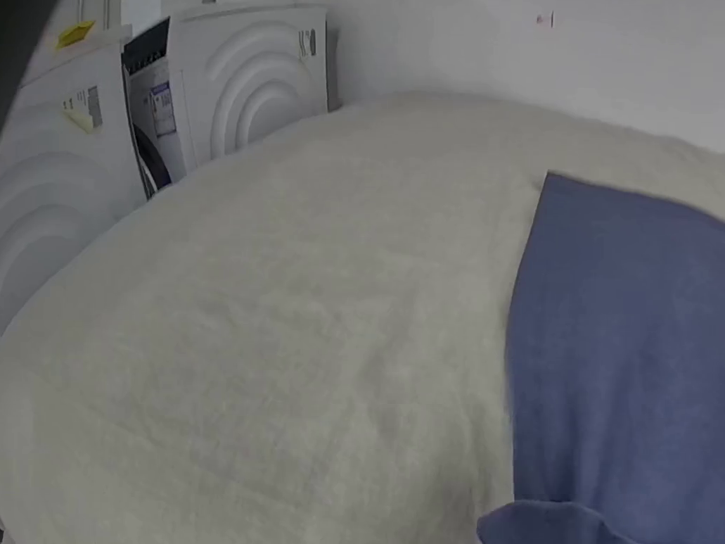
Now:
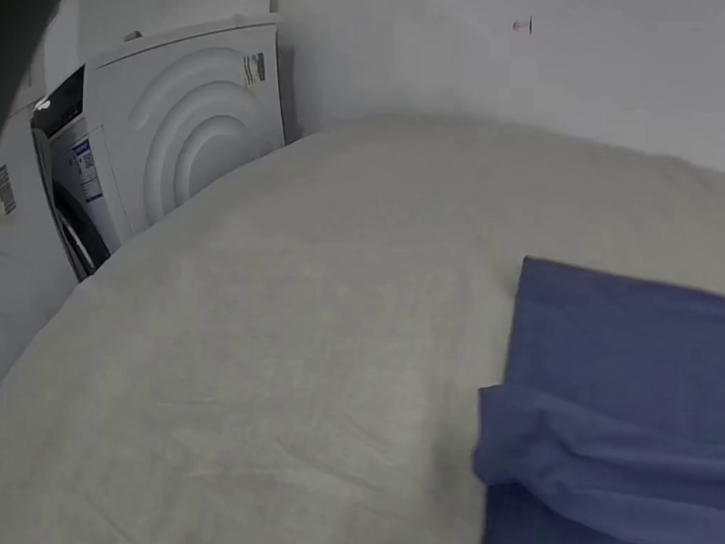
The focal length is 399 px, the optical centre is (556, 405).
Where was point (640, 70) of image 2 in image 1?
[647, 61]
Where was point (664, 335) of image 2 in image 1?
[640, 215]
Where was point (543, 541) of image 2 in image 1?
[551, 283]
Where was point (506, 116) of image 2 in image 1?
[529, 97]
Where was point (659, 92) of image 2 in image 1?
[663, 81]
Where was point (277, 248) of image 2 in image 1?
[356, 162]
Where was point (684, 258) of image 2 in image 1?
[665, 187]
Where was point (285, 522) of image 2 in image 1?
[378, 273]
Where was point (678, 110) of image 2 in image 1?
[679, 97]
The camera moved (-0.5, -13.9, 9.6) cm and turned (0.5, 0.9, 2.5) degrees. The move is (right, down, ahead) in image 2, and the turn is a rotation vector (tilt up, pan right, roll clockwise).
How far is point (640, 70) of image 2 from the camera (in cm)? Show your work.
Match in image 1: (647, 61)
Lens distortion: too large to triangulate
Depth ≈ 69.3 cm
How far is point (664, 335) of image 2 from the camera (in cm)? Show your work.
Match in image 1: (640, 215)
Lens distortion: too large to triangulate
Depth ≈ 26.7 cm
